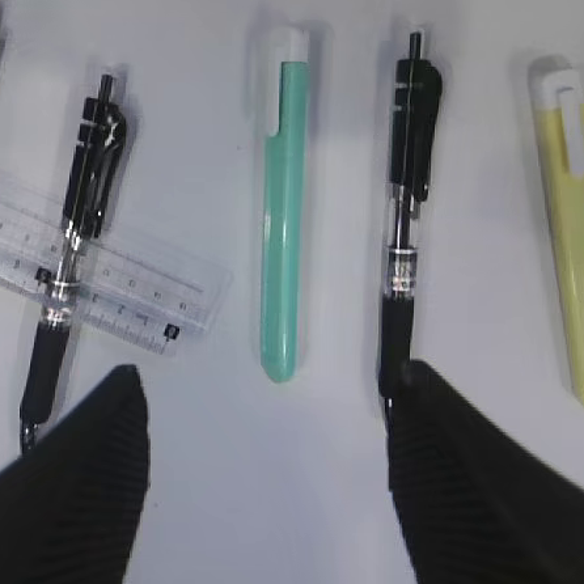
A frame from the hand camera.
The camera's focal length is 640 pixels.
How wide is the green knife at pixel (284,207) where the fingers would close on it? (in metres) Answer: 0.015 m
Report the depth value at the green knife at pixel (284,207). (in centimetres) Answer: 22.6 cm
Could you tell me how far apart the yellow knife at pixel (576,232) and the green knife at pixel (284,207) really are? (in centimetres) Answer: 10.4 cm
